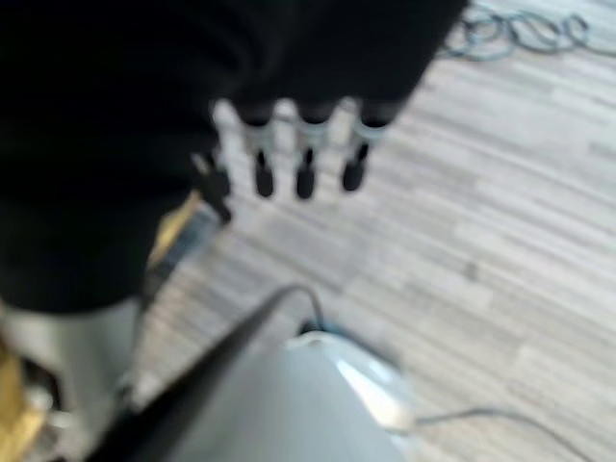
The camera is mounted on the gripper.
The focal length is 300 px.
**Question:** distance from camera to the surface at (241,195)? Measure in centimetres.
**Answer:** 67.7 cm.

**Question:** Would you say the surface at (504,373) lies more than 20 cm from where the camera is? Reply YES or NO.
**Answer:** YES.

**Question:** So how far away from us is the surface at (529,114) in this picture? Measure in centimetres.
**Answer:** 69.6 cm.

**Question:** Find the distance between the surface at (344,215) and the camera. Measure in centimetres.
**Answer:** 64.4 cm.

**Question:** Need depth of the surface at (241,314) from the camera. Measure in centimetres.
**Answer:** 58.9 cm.

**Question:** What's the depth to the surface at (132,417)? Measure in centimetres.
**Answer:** 6.8 cm.

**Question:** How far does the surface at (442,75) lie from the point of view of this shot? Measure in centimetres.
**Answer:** 74.0 cm.

